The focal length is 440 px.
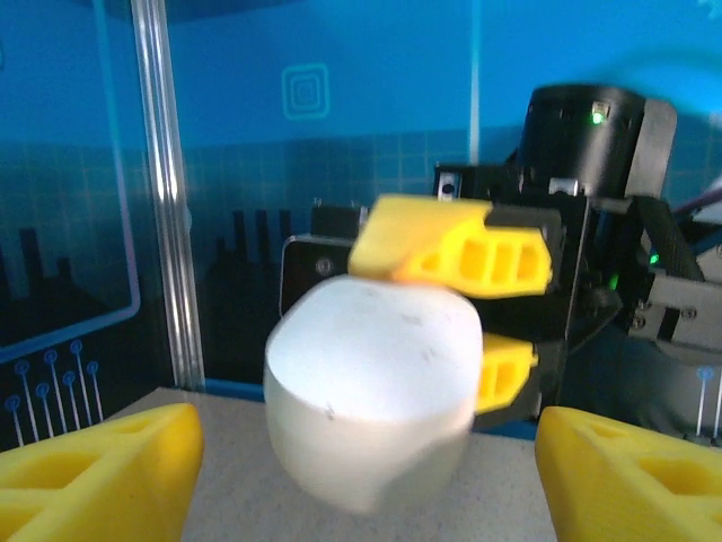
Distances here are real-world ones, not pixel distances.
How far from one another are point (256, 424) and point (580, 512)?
0.612m

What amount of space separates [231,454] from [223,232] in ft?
1.174

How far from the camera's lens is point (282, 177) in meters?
0.690

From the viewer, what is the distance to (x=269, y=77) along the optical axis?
66.6 centimetres

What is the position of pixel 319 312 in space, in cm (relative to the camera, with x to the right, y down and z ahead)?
(-0.8, 0.9, 9.1)

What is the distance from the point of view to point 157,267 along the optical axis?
75.1 centimetres

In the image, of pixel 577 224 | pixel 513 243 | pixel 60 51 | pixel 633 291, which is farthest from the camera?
pixel 60 51

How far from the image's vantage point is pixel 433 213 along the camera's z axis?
0.382ft

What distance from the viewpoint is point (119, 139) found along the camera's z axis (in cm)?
67.0

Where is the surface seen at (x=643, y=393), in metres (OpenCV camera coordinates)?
(0.371, 0.162, 0.571)

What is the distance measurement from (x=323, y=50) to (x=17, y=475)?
0.665 meters

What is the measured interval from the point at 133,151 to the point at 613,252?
70.1 centimetres

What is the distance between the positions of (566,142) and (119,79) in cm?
69.3

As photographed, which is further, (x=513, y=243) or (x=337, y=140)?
(x=337, y=140)

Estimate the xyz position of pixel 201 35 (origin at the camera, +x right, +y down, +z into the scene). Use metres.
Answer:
(-0.252, -0.371, 0.689)

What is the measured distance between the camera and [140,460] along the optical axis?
73 mm

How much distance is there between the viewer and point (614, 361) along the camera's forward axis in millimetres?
575

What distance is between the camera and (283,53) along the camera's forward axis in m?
0.651

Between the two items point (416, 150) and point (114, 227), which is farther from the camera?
point (114, 227)

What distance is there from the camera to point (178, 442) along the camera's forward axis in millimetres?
86

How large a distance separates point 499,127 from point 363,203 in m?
0.214

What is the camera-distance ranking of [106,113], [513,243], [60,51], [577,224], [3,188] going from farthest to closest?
1. [106,113]
2. [60,51]
3. [3,188]
4. [577,224]
5. [513,243]
